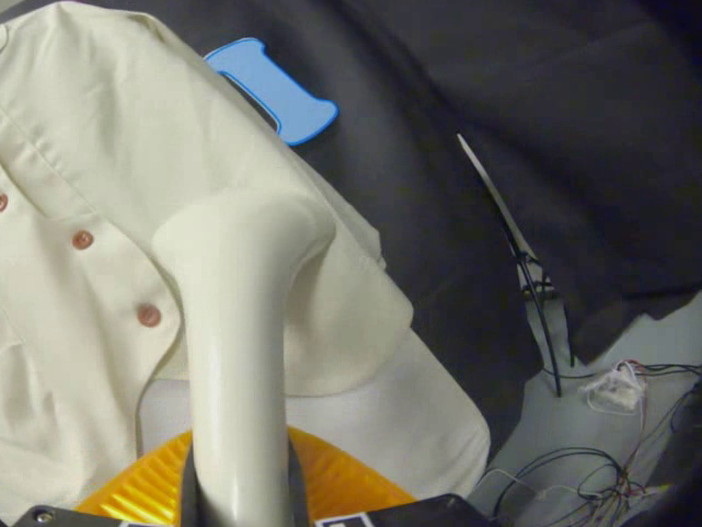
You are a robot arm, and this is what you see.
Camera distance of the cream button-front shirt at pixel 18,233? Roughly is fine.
About 16 cm.

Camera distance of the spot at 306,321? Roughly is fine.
About 21 cm.

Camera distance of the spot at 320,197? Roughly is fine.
About 23 cm.

